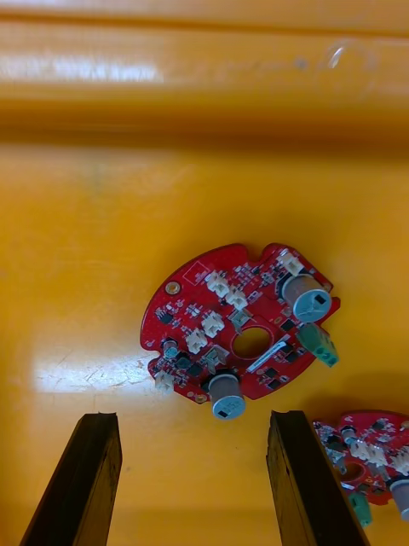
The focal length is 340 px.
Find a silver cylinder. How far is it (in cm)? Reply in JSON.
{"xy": [226, 397], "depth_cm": 15.5}
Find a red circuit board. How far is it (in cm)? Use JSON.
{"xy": [263, 283], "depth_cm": 14.7}
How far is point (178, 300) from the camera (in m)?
0.15
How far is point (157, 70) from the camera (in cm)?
12.8
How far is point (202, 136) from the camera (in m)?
0.14
